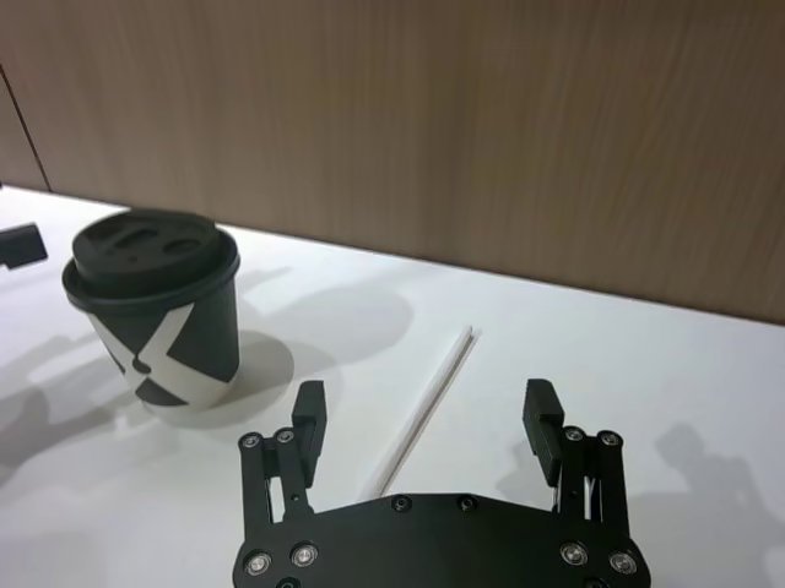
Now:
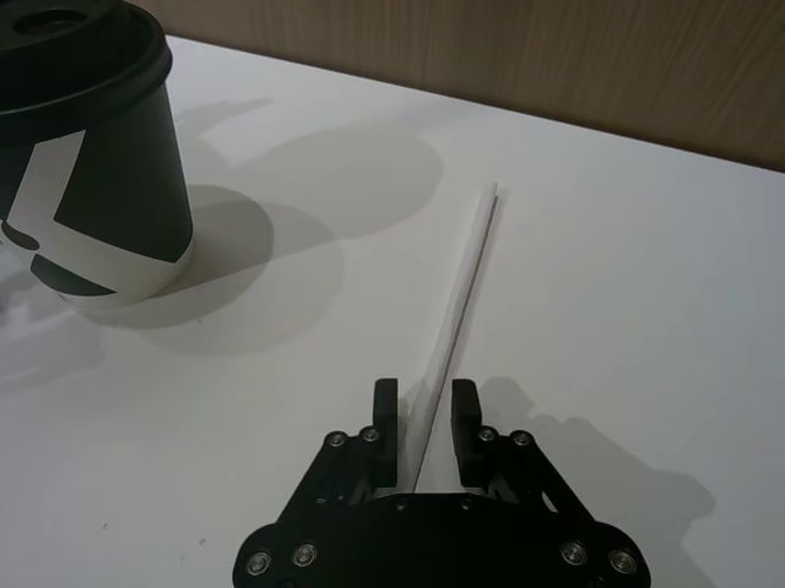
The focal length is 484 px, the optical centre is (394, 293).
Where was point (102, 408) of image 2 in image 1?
[178, 481]
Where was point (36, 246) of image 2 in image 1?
[148, 372]
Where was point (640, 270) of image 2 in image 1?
hidden
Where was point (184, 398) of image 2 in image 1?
[234, 474]
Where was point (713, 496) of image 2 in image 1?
hidden
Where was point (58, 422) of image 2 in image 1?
[149, 491]
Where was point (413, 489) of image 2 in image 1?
hidden
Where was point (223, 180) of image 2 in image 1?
[258, 327]
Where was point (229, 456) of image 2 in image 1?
hidden
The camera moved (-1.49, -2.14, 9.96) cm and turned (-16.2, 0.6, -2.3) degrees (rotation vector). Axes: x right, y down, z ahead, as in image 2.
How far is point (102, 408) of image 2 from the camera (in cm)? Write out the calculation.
In image 1: (178, 481)
Lens distortion: small
Without the rotation = (178, 481) rotated by (16.2, -0.6, 2.3) degrees = (181, 328)
Parallax in y = 328 - 408 = -80 px
Pixels from centre = 328 - 293 = 35 px
Depth = (focal length × move down - pixels from centre × move ahead) / parallax = (484 × (-2.14) - 35 × 9.96) / (-80) = (-1035.76 - 348.6) / (-80) = -1384.36 / (-80) = 17.3 cm
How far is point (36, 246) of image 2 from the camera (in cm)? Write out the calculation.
In image 1: (148, 372)
Lens distortion: small
Without the rotation = (148, 372) rotated by (16.2, -0.6, 2.3) degrees = (142, 224)
Parallax in x = 142 - 36 = 106 px
Pixels from centre = 142 - 394 = -252 px
Depth = (focal length × move right - pixels from centre × move ahead) / parallax = (484 × (-1.49) - (-252) × 9.96) / 106 = (-721.16 - (-2509.92)) / 106 = 1788.76 / 106 = 16.9 cm
